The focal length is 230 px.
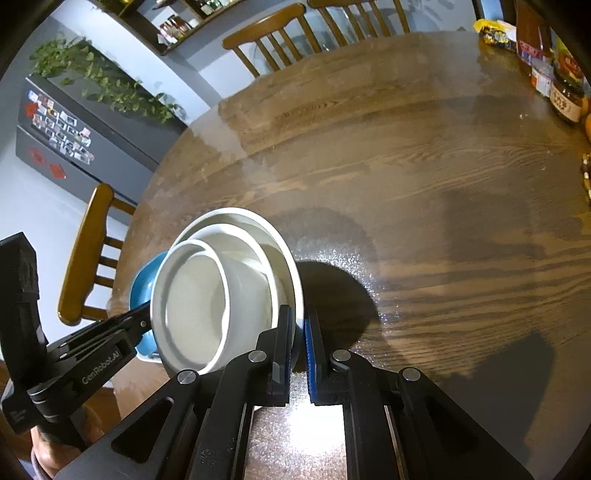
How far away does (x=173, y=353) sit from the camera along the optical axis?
0.130m

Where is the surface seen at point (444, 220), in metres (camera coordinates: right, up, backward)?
(0.122, 0.026, -0.153)

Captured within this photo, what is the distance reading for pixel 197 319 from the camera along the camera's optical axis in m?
0.152

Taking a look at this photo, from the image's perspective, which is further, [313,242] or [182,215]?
[182,215]

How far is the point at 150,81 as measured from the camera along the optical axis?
0.833m

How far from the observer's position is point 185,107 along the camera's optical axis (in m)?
1.063

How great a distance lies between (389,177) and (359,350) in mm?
153

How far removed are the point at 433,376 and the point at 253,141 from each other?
14.42 inches

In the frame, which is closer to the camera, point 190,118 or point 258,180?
point 258,180

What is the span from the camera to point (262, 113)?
13.88 inches

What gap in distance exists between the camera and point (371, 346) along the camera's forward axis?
0.488 ft

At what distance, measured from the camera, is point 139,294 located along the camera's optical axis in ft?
0.921

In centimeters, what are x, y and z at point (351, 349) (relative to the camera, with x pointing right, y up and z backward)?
(4.3, -7.2, -15.4)

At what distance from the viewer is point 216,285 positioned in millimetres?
157

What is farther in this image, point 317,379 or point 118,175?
point 118,175

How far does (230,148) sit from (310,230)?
244 mm

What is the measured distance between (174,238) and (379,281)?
0.306 m
